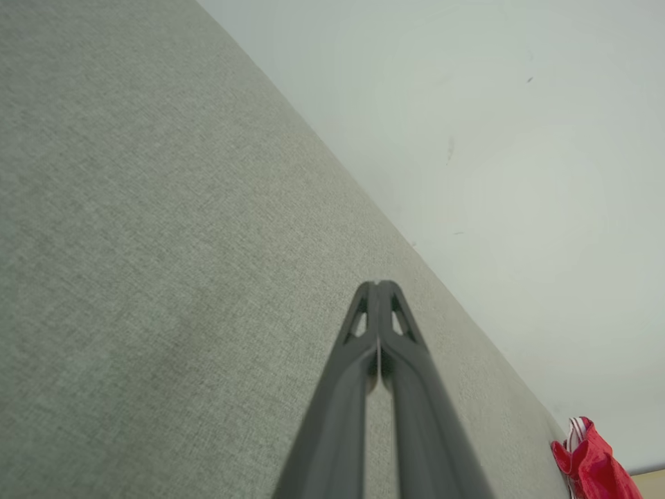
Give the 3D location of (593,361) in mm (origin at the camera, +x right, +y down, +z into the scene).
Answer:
(530, 230, 631)

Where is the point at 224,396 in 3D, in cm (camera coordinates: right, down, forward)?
(-4.4, 6.1, 14.5)

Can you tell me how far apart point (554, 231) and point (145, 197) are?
585mm

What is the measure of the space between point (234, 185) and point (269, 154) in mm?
53

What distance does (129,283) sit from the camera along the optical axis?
0.141 meters

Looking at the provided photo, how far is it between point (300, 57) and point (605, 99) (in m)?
0.448

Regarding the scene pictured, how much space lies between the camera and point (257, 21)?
500mm

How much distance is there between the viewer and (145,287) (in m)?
0.144

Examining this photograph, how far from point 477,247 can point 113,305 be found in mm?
560

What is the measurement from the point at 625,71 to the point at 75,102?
0.589 meters

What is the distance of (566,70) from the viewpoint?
416mm

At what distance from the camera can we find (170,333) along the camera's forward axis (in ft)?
0.468

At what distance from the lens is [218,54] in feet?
0.908

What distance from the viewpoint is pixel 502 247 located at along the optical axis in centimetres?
56.5

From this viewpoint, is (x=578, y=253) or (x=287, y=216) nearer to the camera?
(x=287, y=216)

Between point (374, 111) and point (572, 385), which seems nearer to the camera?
point (374, 111)

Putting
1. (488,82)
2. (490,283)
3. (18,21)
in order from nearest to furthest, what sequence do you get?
1. (18,21)
2. (488,82)
3. (490,283)

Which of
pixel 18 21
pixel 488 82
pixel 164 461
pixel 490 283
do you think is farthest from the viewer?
pixel 490 283

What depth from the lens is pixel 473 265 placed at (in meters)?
0.596

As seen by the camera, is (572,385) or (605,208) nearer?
(605,208)

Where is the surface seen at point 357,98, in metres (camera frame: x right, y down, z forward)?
(0.038, -0.237, 0.519)

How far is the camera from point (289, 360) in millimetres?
172

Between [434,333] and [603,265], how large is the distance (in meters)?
0.456
